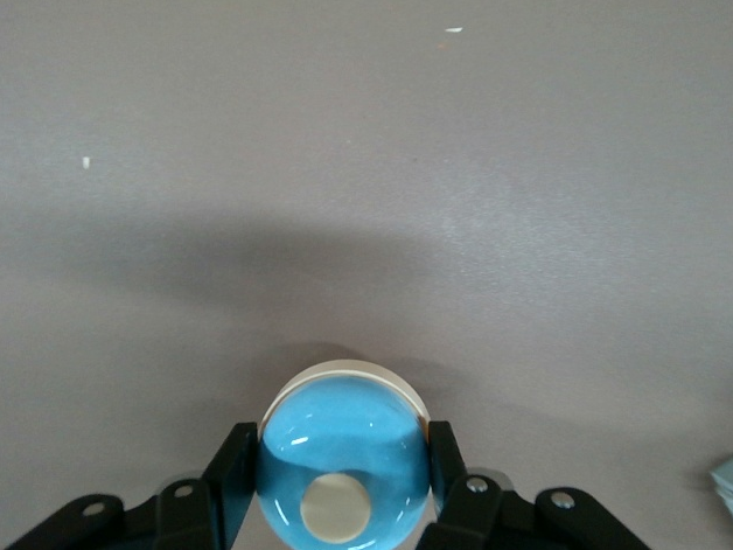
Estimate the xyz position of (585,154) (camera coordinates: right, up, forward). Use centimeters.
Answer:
(9.1, 5.0, 18.7)

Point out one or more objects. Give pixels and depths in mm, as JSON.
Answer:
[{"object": "blue bell", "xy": [343, 463], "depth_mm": 130}]

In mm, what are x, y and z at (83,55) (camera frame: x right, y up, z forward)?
(-120, 93, 192)

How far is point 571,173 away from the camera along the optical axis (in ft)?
0.615

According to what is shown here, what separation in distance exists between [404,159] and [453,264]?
49 millimetres

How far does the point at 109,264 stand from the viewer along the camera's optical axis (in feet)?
0.645

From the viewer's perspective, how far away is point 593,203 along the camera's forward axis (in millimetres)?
188

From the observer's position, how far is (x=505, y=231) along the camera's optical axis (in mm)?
190

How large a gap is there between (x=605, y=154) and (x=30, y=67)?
0.246 meters

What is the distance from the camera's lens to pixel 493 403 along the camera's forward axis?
19.4 cm

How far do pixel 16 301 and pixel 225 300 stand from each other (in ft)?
0.306

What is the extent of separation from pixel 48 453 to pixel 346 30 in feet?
0.743

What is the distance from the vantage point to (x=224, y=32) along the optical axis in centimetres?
18.9

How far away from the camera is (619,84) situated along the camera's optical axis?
0.185m

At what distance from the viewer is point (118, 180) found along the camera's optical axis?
7.65 inches
